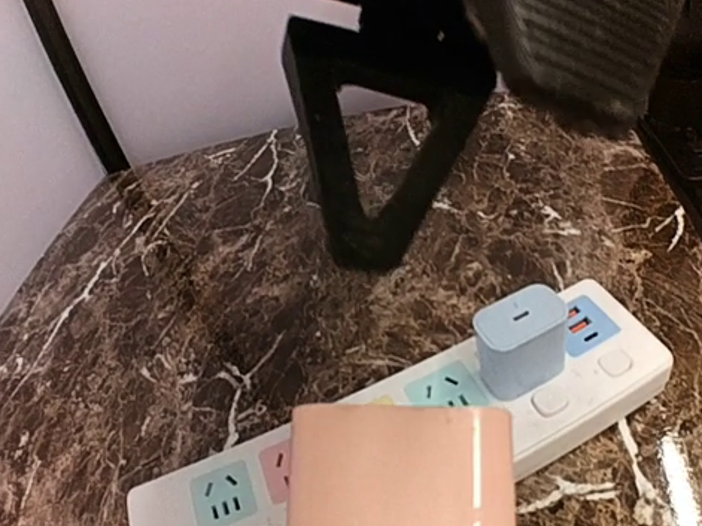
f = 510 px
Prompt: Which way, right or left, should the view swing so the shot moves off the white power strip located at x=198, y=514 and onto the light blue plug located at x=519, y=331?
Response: right

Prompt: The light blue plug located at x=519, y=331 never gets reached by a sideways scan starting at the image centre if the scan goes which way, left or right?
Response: left

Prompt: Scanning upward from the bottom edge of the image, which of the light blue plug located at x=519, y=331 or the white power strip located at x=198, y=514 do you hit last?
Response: the light blue plug

